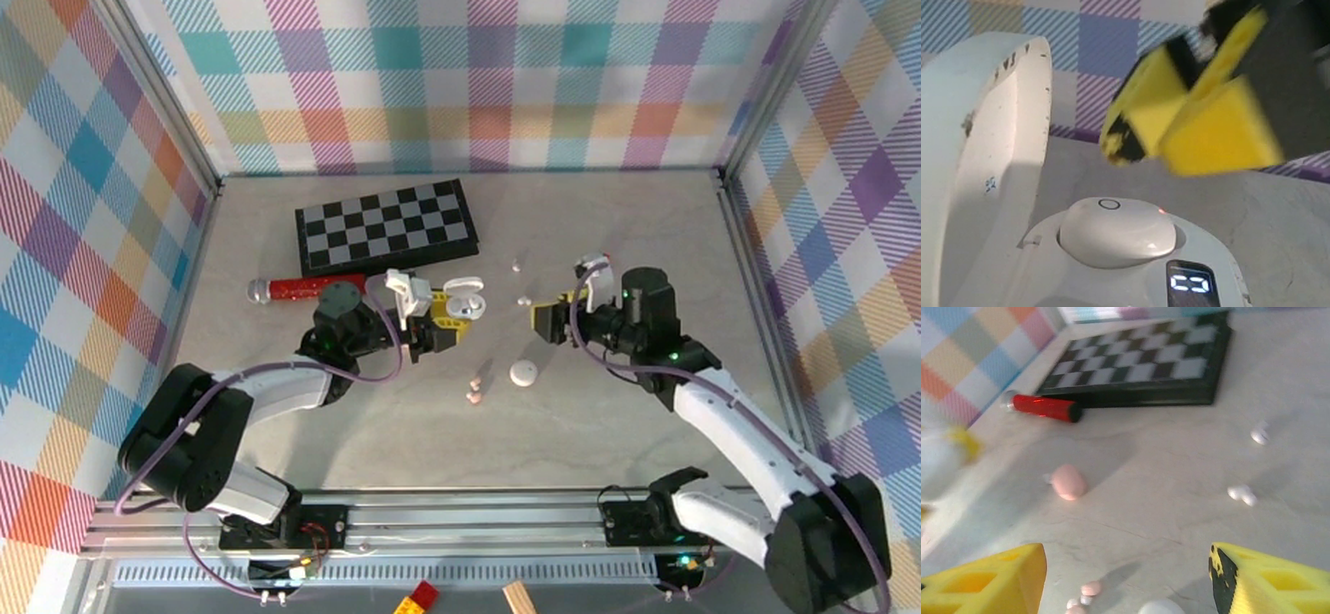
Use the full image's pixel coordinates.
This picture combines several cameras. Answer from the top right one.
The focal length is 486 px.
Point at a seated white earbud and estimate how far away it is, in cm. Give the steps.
Pixel: (1115, 235)
Edge pixels: (1059, 232), (1175, 232)
Size in pixels = 1175 - 1059 = 116 px
True size ≈ 2.1 cm
Depth = focal length · true size / size in pixels = 486 · 2.1 / 116 = 8.8 cm
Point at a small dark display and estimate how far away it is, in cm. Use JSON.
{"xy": [1189, 291], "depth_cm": 7.6}
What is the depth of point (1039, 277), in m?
0.074
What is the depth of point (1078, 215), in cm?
8.5
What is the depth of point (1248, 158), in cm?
16.7
